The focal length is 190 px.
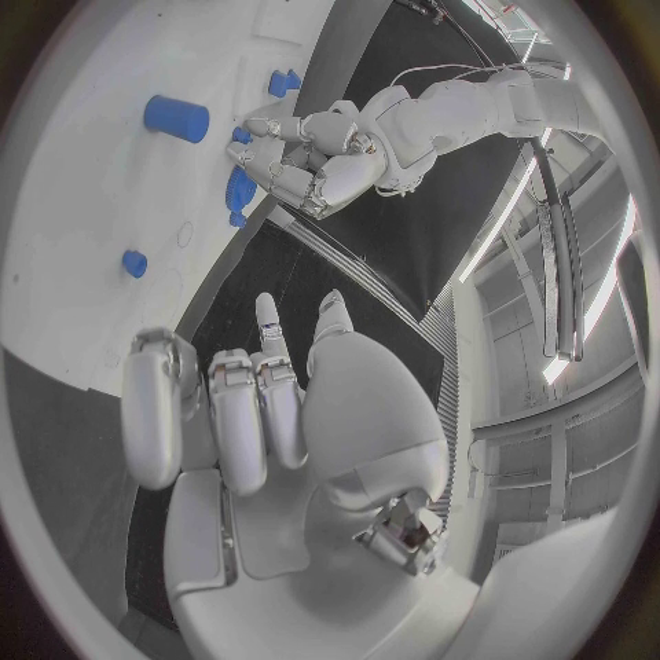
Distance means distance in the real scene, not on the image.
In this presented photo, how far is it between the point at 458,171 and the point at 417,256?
44.4 centimetres

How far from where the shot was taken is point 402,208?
80.5cm

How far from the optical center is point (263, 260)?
844mm

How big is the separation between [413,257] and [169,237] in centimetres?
110.4

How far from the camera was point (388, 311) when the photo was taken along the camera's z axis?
108.5cm

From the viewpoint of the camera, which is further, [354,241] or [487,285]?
[487,285]

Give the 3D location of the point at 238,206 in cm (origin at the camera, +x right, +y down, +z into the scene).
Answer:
(-11.6, -13.2, 21.4)

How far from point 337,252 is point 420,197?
52.0 cm

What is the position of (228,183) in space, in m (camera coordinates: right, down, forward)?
(-0.116, -0.141, 0.181)

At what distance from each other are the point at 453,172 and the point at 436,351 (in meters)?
0.969

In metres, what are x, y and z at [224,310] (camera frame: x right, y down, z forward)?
(-0.428, -0.065, 0.729)

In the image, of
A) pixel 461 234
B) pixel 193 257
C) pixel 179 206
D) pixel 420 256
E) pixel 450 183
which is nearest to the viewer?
pixel 179 206

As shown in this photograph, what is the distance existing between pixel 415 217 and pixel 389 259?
0.253 metres

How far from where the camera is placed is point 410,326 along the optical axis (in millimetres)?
1144

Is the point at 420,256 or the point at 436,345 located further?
the point at 436,345

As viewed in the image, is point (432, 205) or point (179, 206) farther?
point (432, 205)

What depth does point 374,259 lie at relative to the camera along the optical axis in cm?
104.0

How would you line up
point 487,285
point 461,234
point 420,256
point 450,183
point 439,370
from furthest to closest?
1. point 487,285
2. point 439,370
3. point 420,256
4. point 461,234
5. point 450,183

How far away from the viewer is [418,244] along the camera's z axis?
908 millimetres

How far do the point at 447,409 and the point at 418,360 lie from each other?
45.5cm

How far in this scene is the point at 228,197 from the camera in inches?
7.51

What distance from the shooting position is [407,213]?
0.817m

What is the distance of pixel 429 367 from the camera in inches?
45.01
